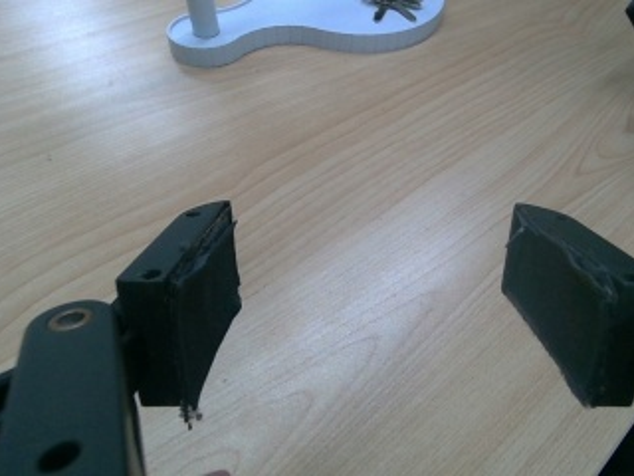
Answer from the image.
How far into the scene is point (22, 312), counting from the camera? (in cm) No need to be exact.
The depth is 21 cm.
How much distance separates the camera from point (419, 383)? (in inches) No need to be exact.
Around 7 in.
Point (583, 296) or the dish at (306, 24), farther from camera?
That's the dish at (306, 24).
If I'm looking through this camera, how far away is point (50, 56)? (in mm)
333 mm from the camera.
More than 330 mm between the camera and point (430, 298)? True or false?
False.
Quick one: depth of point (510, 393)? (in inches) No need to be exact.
I'd estimate 7 in.
